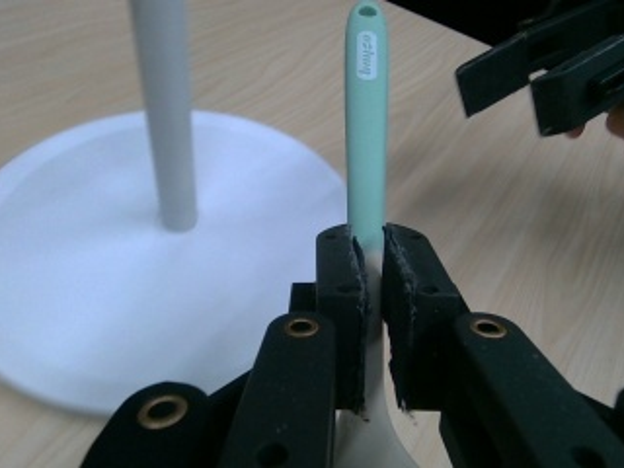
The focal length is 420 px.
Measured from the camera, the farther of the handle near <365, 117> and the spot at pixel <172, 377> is the spot at pixel <172, 377>.
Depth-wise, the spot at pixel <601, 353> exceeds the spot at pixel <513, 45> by 32 mm.
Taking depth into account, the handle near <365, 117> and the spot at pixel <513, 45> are 151 mm apart.
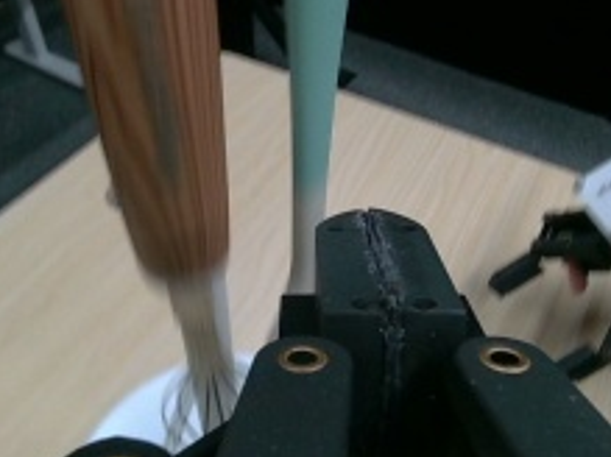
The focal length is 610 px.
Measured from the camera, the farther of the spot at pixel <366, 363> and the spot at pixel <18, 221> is the spot at pixel <18, 221>.
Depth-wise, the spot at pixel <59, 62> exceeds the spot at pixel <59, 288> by 1356 mm.
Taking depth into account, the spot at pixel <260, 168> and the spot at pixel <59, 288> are 218 mm apart.
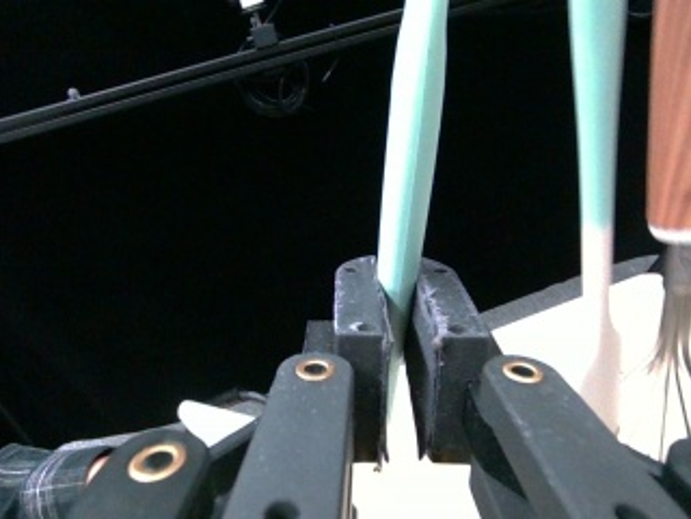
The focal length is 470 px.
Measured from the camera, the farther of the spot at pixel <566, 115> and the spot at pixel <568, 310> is the spot at pixel <566, 115>.
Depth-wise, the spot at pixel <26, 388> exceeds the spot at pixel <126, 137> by 197 mm.
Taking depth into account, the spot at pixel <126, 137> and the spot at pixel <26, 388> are 665 mm apart.
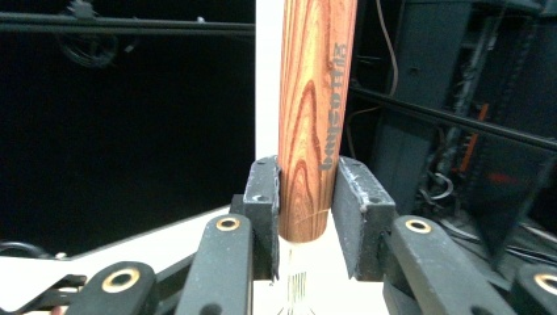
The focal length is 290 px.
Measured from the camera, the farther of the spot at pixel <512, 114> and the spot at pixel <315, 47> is the spot at pixel <512, 114>.
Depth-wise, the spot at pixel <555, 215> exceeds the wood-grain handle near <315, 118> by 1600 mm.
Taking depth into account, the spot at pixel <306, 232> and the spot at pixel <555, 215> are 2297 mm apart.
